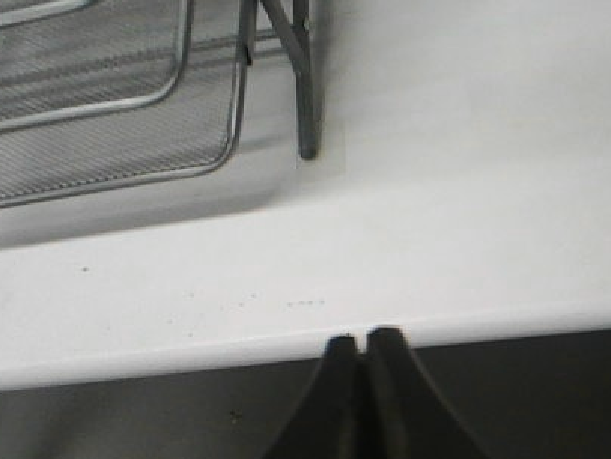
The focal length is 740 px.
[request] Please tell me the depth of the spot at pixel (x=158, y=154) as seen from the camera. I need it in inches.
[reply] 18.8 inches or so.
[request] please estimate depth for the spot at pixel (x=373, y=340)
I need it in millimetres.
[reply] That's 111 millimetres.
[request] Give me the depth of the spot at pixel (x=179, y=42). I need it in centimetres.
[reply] Looks like 34.9 centimetres.
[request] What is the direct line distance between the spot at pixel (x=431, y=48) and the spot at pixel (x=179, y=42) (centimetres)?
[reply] Best guess: 16.7 centimetres.
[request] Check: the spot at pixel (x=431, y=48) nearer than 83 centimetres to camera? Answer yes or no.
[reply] yes
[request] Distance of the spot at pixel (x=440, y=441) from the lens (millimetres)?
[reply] About 81 millimetres from the camera.
